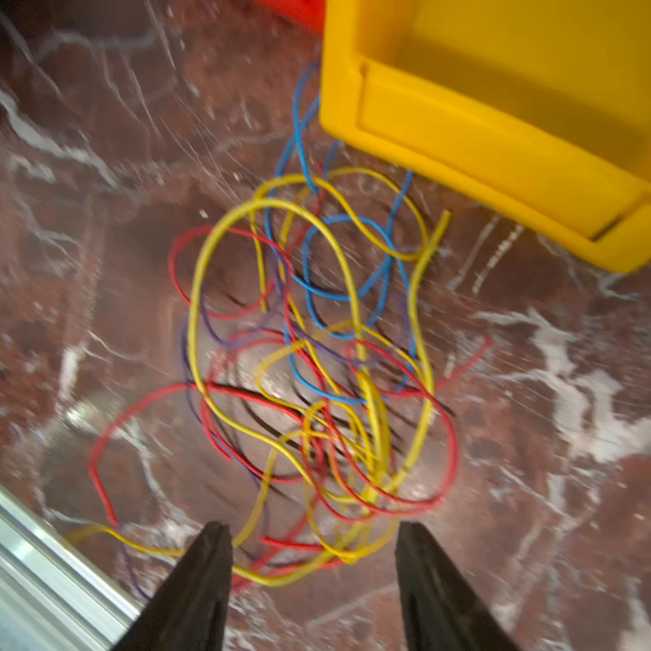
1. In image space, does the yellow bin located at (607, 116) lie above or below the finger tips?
Above
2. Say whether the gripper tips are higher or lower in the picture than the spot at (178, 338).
Lower
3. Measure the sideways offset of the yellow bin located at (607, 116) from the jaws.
Right: 111 mm
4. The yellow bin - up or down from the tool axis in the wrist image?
Up
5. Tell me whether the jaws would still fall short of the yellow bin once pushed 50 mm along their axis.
Yes
